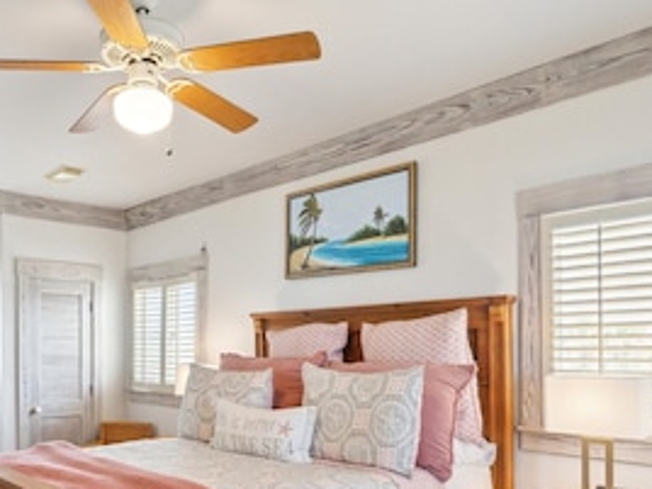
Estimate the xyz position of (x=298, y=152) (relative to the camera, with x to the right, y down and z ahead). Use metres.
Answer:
(-0.23, -0.59, 4.44)

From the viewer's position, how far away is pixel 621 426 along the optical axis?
2639 millimetres

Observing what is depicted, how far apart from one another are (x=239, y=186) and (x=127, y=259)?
5.33 ft

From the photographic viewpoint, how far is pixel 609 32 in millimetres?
3140

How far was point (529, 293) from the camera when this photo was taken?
3318 mm

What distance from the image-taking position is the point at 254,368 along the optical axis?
3730 millimetres

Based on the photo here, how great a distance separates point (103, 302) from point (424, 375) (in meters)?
3.53

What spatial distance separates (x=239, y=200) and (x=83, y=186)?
131cm

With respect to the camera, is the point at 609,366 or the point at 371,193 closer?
the point at 609,366

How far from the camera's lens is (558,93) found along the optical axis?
337 cm

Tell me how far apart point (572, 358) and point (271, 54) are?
1.98m

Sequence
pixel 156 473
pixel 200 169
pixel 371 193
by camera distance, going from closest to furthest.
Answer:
pixel 156 473 < pixel 371 193 < pixel 200 169

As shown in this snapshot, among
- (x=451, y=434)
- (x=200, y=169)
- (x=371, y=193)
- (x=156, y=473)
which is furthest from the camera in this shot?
(x=200, y=169)

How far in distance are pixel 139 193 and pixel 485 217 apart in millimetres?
2975

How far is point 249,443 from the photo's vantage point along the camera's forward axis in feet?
9.66

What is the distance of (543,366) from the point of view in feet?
10.5

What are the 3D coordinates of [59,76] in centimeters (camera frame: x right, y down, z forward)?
(-131, -81, 303)

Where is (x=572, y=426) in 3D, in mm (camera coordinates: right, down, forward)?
(959, 755, 2713)

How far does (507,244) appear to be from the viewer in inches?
136

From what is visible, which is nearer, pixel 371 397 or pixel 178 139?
pixel 371 397

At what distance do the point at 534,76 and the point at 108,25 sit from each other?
7.12 feet

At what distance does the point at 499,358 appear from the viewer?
10.7 feet
